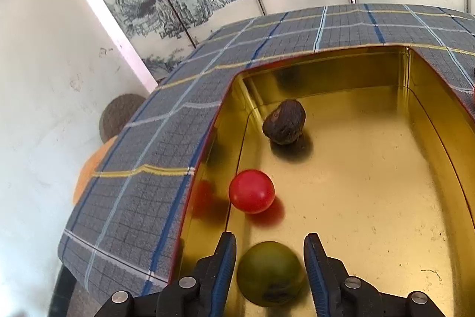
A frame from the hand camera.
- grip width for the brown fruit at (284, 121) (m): 0.038
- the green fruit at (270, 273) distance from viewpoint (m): 0.101
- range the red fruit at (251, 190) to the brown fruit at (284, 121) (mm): 66
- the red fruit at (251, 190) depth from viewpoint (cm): 14.6
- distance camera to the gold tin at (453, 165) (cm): 12.6
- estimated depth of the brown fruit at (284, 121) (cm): 17.8
